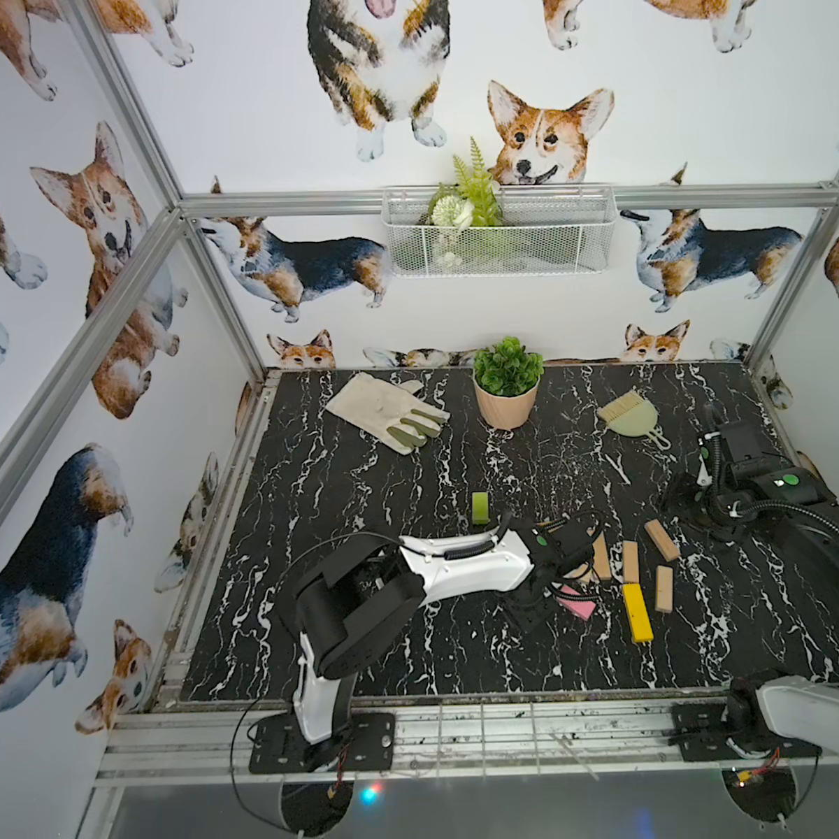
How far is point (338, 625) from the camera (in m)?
0.48
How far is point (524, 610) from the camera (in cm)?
76.8
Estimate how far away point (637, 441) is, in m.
1.11
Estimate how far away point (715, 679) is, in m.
0.81
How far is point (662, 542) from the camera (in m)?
0.94
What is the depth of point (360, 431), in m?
1.13
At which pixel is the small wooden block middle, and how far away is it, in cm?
(630, 550), 93.5 cm
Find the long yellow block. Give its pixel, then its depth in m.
(640, 626), 0.852 m
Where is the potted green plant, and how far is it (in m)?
(506, 377), 1.036 m
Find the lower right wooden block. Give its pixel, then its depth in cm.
(665, 575), 90.8 cm
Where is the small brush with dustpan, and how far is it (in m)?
(631, 414), 1.142 m
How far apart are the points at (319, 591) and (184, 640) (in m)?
0.54
